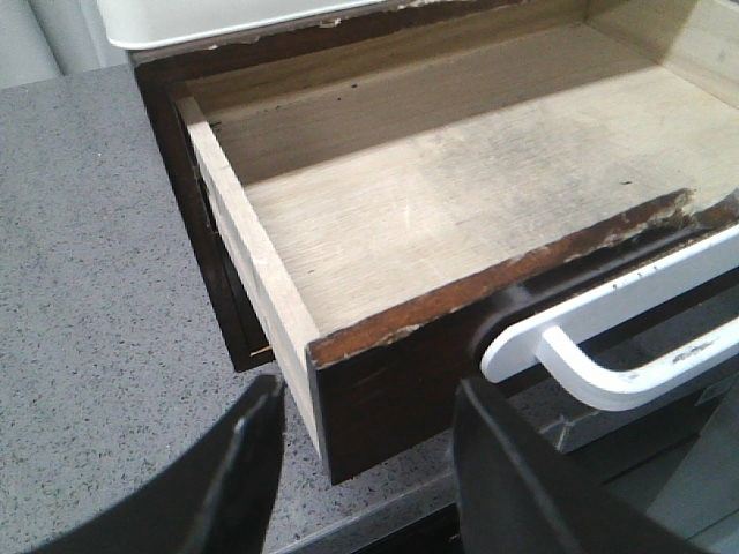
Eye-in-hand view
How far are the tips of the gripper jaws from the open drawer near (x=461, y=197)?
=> 8.4 inches
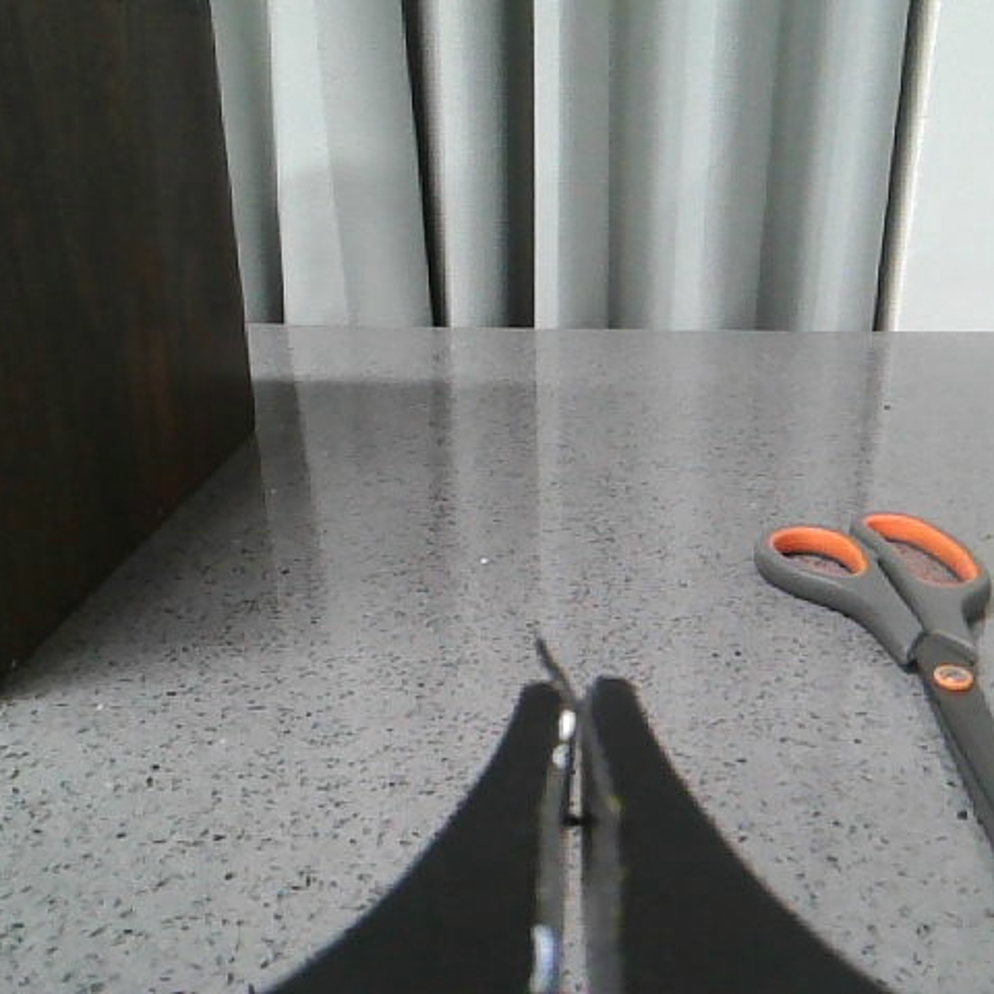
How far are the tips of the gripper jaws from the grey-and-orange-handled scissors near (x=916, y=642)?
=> 8.9 inches
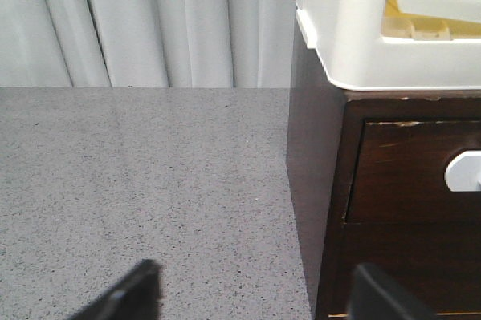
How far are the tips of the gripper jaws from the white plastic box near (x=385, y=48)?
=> 6.1 inches
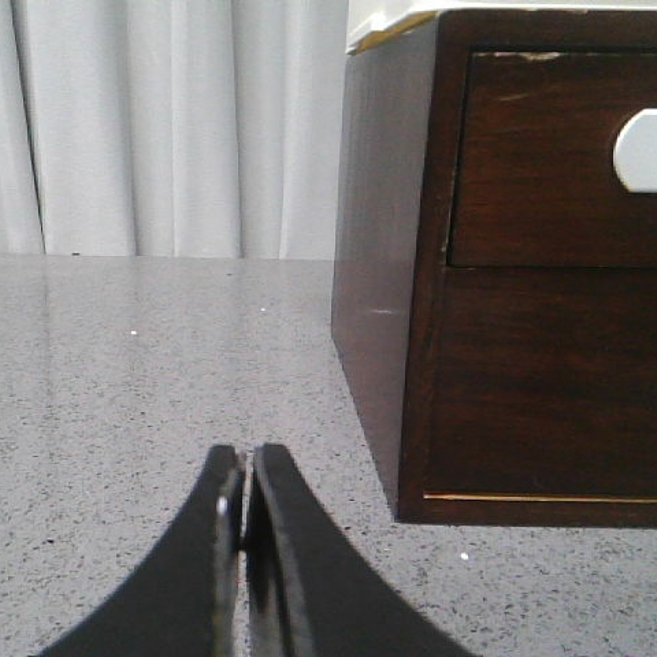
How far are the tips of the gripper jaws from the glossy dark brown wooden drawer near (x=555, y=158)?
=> 7.8 inches
